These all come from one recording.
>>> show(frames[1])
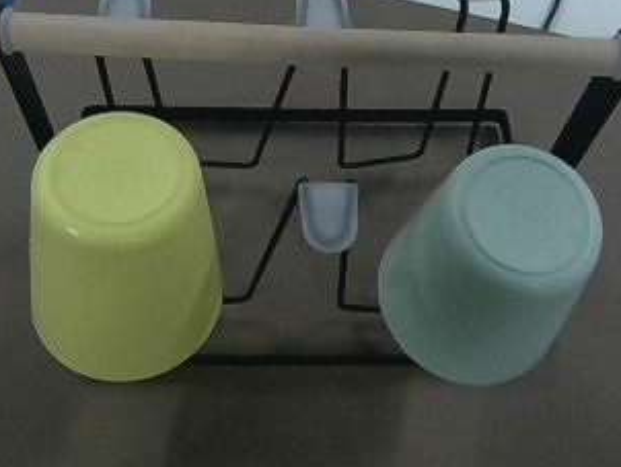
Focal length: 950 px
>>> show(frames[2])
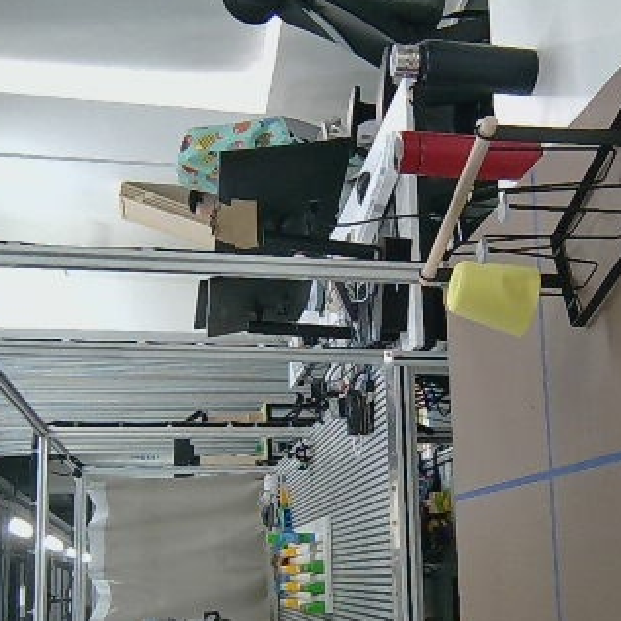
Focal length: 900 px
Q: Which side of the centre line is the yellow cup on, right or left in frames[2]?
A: right
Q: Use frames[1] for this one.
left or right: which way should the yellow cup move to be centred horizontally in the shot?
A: right
